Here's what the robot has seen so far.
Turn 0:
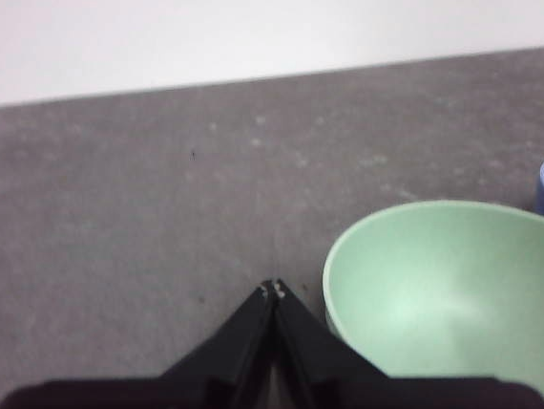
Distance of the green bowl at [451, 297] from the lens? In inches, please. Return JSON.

{"answer_in": 10.7}

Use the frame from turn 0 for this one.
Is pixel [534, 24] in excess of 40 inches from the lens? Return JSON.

{"answer": false}

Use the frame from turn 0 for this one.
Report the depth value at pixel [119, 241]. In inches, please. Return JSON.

{"answer_in": 14.9}

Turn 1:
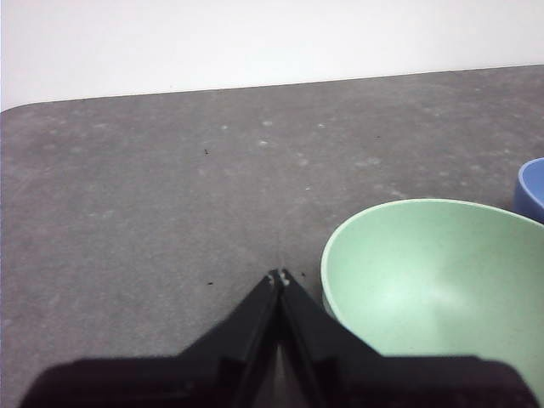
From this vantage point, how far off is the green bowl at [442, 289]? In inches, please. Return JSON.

{"answer_in": 10.6}

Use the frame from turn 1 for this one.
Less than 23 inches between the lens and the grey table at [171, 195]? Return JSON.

{"answer": true}

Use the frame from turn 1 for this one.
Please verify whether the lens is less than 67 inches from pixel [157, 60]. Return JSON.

{"answer": true}

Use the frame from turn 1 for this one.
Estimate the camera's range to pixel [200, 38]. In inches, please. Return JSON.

{"answer_in": 27.8}

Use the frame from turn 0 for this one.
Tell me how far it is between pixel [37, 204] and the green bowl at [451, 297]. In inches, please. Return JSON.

{"answer_in": 15.4}

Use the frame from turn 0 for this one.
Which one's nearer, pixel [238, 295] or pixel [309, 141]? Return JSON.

{"answer": "pixel [238, 295]"}

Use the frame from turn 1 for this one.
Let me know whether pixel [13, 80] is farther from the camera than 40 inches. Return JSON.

{"answer": false}

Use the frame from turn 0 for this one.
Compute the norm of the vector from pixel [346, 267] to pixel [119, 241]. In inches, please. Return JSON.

{"answer_in": 8.8}

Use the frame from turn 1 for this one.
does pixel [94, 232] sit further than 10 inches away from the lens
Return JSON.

{"answer": true}

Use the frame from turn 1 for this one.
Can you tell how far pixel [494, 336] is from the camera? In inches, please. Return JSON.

{"answer_in": 9.5}

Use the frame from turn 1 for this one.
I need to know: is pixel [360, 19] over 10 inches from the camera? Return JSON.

{"answer": true}

